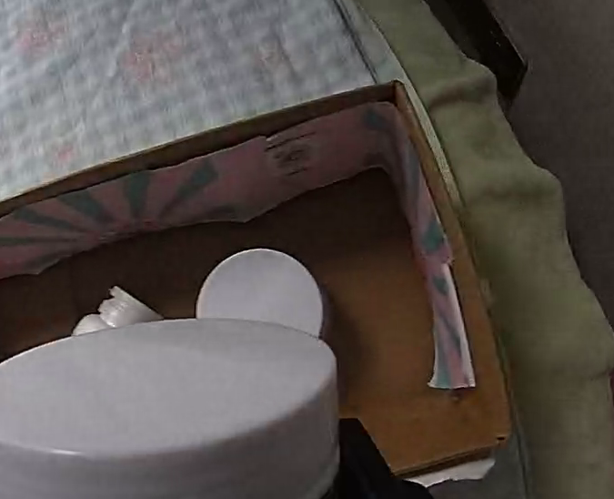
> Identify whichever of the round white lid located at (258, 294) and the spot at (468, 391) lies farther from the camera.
The round white lid located at (258, 294)
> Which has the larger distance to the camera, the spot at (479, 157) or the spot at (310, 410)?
The spot at (479, 157)
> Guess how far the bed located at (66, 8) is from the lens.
40.2 cm
